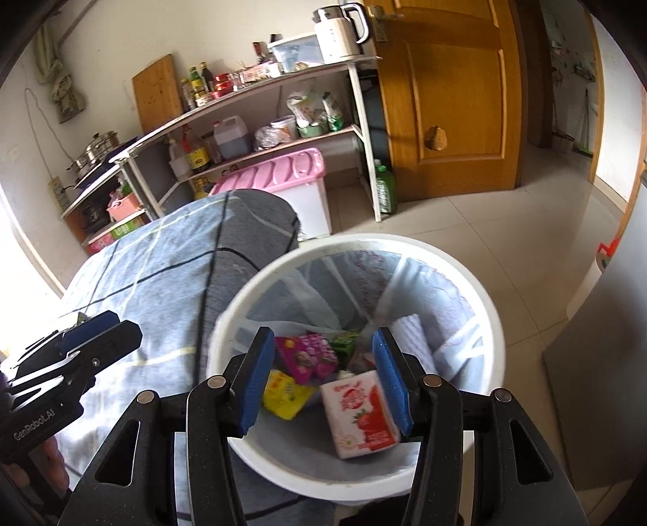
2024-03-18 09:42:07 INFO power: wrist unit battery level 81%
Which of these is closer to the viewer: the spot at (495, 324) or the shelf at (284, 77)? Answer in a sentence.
The closer one is the spot at (495, 324).
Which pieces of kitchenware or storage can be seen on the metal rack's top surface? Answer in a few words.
Kettle, plastic container, bottles, cutting board
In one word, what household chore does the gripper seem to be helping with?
Tidying
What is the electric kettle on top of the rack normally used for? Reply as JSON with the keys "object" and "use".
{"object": "electric kettle", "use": "boiling water"}
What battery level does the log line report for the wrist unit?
The log reports a battery level of 81%.
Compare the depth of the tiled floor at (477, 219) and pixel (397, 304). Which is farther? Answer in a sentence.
It would be the tiled floor at (477, 219).
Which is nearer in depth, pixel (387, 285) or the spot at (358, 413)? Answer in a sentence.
The nearer one is the spot at (358, 413).
